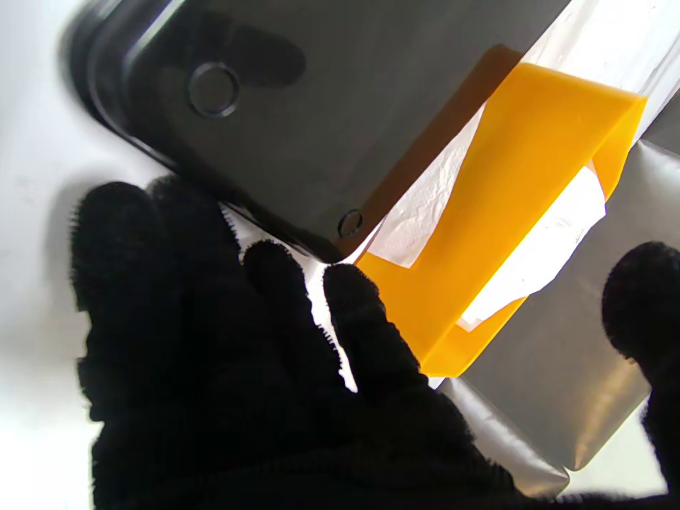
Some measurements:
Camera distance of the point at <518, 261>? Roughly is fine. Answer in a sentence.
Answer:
From where the picture was taken, the point at <518, 261> is about 20 centimetres away.
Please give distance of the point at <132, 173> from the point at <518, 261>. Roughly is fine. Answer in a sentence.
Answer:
The distance separating the point at <132, 173> and the point at <518, 261> is roughly 18 centimetres.
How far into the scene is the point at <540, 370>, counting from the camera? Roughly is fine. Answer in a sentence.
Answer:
In this image, the depth of the point at <540, 370> is roughly 48 centimetres.
